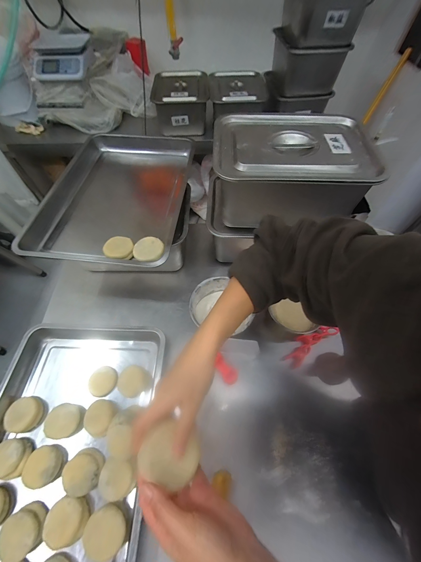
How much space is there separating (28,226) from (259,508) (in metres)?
0.766

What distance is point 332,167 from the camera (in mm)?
457

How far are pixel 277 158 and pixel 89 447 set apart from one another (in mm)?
713

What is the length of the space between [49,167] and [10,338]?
1.073 m

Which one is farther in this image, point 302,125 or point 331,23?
point 331,23

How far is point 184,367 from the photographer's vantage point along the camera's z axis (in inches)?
10.55

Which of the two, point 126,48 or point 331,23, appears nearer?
point 331,23

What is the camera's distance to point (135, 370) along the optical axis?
0.516 m

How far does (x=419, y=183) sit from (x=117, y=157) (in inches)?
61.99

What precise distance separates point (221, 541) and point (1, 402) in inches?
21.42

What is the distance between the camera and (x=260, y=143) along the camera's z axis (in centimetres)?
49.8

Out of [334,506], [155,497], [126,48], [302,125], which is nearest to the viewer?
[155,497]

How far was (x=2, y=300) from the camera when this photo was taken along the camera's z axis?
1.440 m

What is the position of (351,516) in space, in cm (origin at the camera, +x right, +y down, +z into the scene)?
(25.8, 43.0, 41.2)

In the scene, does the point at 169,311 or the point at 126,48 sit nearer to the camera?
the point at 169,311

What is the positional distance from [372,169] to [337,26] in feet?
2.971

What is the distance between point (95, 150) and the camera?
73.3cm

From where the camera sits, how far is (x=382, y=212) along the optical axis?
4.808 feet

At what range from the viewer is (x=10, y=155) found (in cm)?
115.6

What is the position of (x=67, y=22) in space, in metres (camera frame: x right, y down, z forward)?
(-0.741, -1.338, 1.170)

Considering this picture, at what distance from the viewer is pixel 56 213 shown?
23.25 inches

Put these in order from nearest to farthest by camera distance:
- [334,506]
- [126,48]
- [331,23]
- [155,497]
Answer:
[155,497]
[334,506]
[331,23]
[126,48]

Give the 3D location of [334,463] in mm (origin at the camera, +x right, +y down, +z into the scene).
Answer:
(246, 363, 448)
